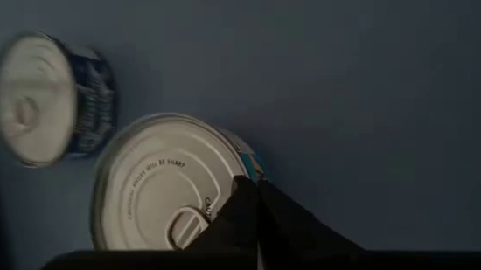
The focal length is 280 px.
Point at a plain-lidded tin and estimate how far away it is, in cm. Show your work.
Pixel: (53, 81)
Endpoints: (49, 36), (60, 156)
Span in pixels = sqrt((60 - 49)^2 + (156 - 36)^2) = 121 px
Actual span: about 7.1 cm
Depth = focal length * actual span / span in pixels = 280 * 7.1 / 121 = 16.4 cm
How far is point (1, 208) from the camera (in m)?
0.249
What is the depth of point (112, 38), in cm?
18.9
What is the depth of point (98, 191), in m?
0.135
